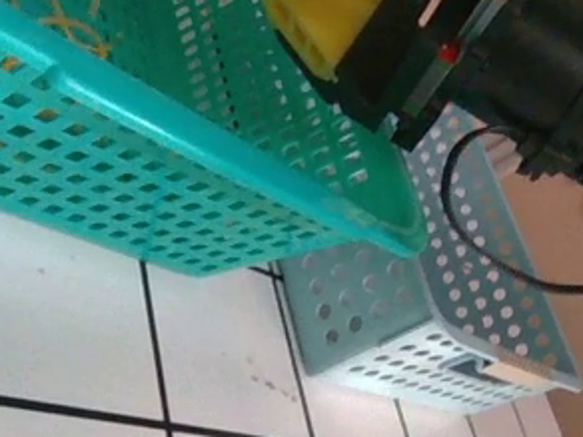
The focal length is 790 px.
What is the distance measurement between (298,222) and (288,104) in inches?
4.15

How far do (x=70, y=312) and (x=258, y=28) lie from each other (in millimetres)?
199

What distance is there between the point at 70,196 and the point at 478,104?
0.480ft

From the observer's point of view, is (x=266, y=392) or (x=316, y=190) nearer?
(x=316, y=190)

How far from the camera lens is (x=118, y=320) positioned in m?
0.322

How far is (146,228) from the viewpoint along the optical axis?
0.313m

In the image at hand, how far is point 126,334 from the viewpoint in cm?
32.1

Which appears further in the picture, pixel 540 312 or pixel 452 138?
pixel 452 138

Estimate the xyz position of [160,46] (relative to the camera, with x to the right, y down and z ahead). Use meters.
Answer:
(-0.074, -0.096, 0.454)

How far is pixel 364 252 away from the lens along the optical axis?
404 millimetres

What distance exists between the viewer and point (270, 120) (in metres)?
0.400

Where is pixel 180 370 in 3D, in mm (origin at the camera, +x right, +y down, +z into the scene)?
(-48, 65, 335)

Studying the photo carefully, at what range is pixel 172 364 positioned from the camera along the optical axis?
1.096ft

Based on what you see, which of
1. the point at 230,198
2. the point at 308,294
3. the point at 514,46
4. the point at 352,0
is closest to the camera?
the point at 514,46

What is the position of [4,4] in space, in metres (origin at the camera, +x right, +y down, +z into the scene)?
(-0.067, -0.050, 0.188)

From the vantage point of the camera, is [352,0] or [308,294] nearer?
[352,0]

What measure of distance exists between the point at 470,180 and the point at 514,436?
201 mm

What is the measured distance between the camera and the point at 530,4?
0.847 feet

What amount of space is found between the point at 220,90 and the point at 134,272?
0.124 meters

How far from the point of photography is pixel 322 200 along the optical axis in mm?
275

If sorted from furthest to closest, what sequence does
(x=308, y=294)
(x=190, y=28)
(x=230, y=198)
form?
(x=190, y=28)
(x=308, y=294)
(x=230, y=198)

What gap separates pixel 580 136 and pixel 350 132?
13.2 centimetres

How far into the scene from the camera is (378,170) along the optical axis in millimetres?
361
